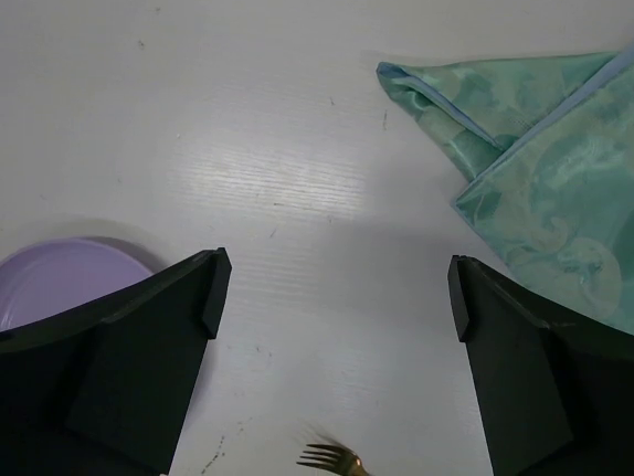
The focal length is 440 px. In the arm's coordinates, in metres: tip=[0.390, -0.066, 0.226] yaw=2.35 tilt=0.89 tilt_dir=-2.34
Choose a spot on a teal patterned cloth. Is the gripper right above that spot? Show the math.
Teal patterned cloth: pixel (580, 150)
Spot straight below the gripper: (353, 236)
Offset right in the picture ≈ 0.181 m
Offset up in the picture ≈ 0.070 m
Picture right, in the arm's axes = (cos(yaw), sin(yaw)) = (cos(2.35), sin(2.35)) = (-0.703, 0.711)
Picture up, in the arm's axes = (-sin(yaw), cos(yaw)) = (-0.711, -0.703)
Move = offset right · picture right + offset up · picture up = 0.181 · (-0.703, 0.711) + 0.070 · (-0.711, -0.703) = (-0.177, 0.079) m
Goal = tip + move = (0.390, -0.066) + (-0.177, 0.079) = (0.213, 0.013) m
Distance to move = √((-0.177)² + 0.079²) = 0.194 m
Lined up (within 0.02 m)? 0.194 ≥ 0.02, so no
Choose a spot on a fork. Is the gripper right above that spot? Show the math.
Fork: pixel (335, 458)
Spot straight below the gripper: (353, 236)
Offset right in the picture ≈ -0.014 m
Offset up in the picture ≈ -0.191 m
Picture right, in the arm's axes = (cos(yaw), sin(yaw)) = (cos(2.35), sin(2.35)) = (-0.703, 0.711)
Picture up, in the arm's axes = (-sin(yaw), cos(yaw)) = (-0.711, -0.703)
Move = offset right · picture right + offset up · picture up = -0.014 · (-0.703, 0.711) + (-0.191) · (-0.711, -0.703) = (0.146, 0.124) m
Goal = tip + move = (0.390, -0.066) + (0.146, 0.124) = (0.536, 0.058) m
Distance to move = √(0.146² + 0.124²) = 0.192 m
Lined up (within 0.02 m)? 0.192 ≥ 0.02, so no
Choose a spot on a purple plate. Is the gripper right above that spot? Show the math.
Purple plate: pixel (50, 277)
Spot straight below the gripper: (353, 236)
Offset right in the picture ≈ -0.260 m
Offset up in the picture ≈ -0.038 m
Picture right, in the arm's axes = (cos(yaw), sin(yaw)) = (cos(2.35), sin(2.35)) = (-0.703, 0.711)
Picture up, in the arm's axes = (-sin(yaw), cos(yaw)) = (-0.711, -0.703)
Move = offset right · picture right + offset up · picture up = -0.260 · (-0.703, 0.711) + (-0.038) · (-0.711, -0.703) = (0.210, -0.158) m
Goal = tip + move = (0.390, -0.066) + (0.210, -0.158) = (0.600, -0.224) m
Distance to move = √(0.210² + (-0.158)²) = 0.263 m
Lined up (within 0.02 m)? 0.263 ≥ 0.02, so no
